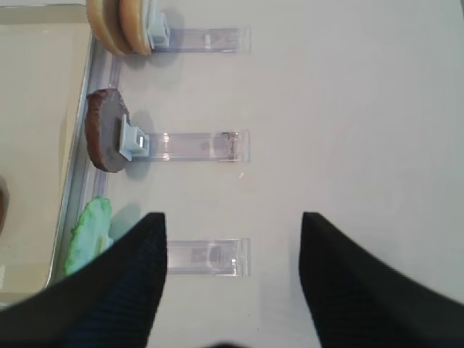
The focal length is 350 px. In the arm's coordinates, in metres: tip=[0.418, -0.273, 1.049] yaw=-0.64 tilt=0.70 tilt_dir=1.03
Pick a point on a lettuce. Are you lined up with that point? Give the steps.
Lettuce: pixel (89, 235)
Spot straight below the gripper: (250, 264)
Offset right in the image ≈ -0.141 m
Offset up in the image ≈ 0.022 m
Image right, in the arm's axes = (cos(yaw), sin(yaw)) = (cos(-0.64), sin(-0.64)) = (0.802, -0.597)
Image up, in the arm's axes = (-sin(yaw), cos(yaw)) = (0.597, 0.802)
Move = offset right · image right + offset up · image up = -0.141 · (0.802, -0.597) + 0.022 · (0.597, 0.802) = (-0.100, 0.102) m
New position = tip + move = (0.418, -0.273) + (-0.100, 0.102) = (0.318, -0.171) m
Length of the move = √((-0.100)² + 0.102²) = 0.143 m
Lined up (within 0.02 m)? 0.143 ≥ 0.02, so no
